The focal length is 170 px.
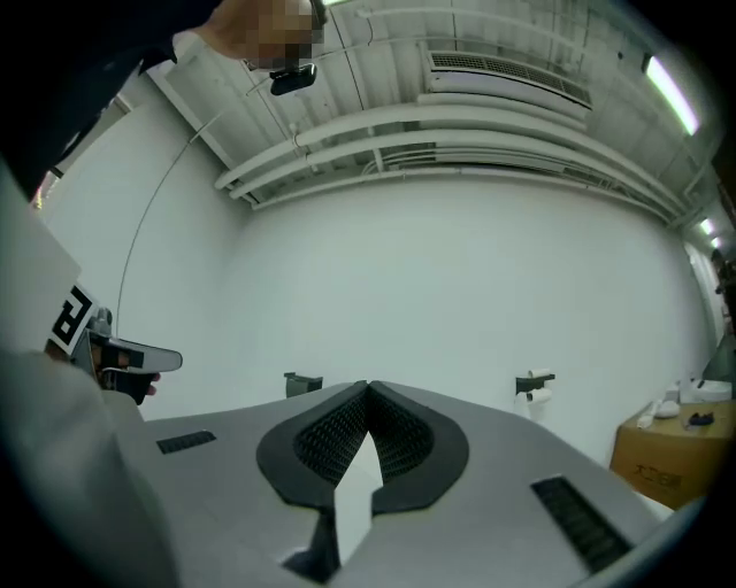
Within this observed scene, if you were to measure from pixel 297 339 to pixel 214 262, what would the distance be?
3.909ft

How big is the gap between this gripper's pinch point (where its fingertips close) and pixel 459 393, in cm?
81.0

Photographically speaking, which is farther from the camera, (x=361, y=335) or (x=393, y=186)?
(x=393, y=186)

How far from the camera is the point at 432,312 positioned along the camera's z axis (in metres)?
0.844

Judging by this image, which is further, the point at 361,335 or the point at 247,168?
the point at 247,168

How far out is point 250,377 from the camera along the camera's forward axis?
926 mm

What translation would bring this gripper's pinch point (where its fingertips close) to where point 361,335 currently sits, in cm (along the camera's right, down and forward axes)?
(-3.4, 14.5, 77.3)

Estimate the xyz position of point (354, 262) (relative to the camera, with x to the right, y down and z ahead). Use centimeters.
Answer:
(-9.2, -21.8, 105.3)

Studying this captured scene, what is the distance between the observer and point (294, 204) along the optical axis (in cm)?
145.3

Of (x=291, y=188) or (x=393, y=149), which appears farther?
(x=291, y=188)

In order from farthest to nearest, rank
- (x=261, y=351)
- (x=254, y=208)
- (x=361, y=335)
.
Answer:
(x=254, y=208) > (x=261, y=351) > (x=361, y=335)

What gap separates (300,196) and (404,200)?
101.7 cm

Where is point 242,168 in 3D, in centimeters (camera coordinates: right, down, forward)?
(-106.1, -108.0, 104.2)

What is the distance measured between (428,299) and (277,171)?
1.510 m

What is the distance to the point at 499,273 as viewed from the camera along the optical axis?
83.2cm

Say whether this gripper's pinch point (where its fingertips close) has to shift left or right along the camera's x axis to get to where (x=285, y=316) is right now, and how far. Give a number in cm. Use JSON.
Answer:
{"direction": "left", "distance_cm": 52.2}

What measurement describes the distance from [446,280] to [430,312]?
205 millimetres

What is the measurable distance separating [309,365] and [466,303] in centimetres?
89.1

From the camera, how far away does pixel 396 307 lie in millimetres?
896

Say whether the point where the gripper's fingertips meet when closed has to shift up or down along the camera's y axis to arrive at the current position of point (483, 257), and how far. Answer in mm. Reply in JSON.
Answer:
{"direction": "up", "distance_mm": 285}

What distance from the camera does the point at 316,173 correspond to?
61.32 inches

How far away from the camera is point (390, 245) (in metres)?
1.043

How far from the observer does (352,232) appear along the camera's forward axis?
3.774ft

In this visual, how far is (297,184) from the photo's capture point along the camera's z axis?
5.250 feet

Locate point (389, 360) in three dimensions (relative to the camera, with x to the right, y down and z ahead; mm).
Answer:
(95, 303, 808)

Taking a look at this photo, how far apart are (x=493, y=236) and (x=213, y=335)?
86.77 inches

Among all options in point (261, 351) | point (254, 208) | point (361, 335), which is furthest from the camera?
point (254, 208)
